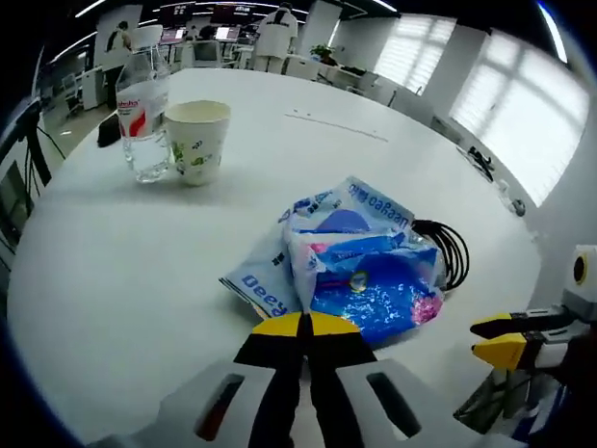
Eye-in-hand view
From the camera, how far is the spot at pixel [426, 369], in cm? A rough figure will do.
13

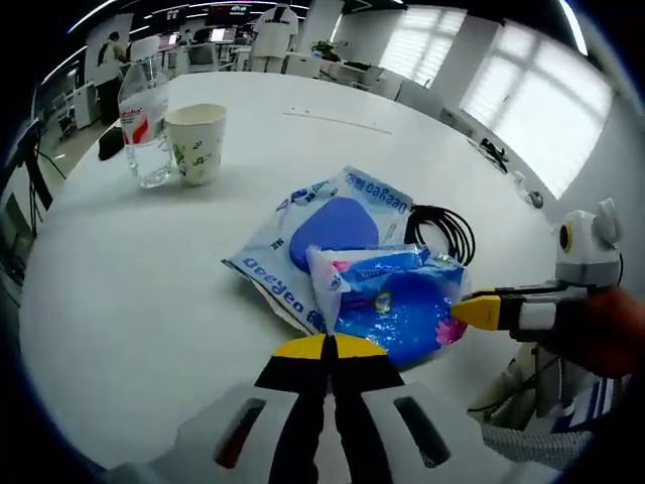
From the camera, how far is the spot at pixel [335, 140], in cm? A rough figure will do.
37

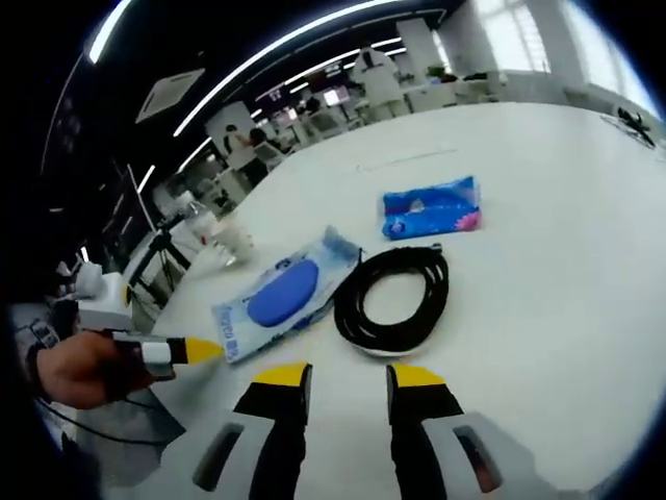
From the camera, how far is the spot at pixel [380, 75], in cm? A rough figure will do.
185

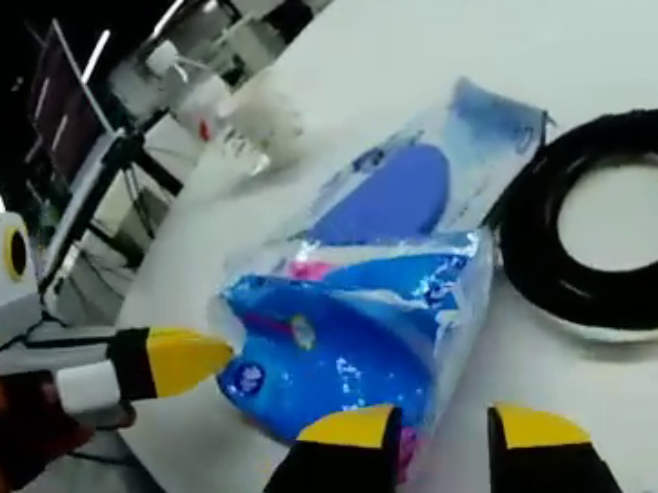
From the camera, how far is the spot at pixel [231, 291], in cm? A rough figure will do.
20

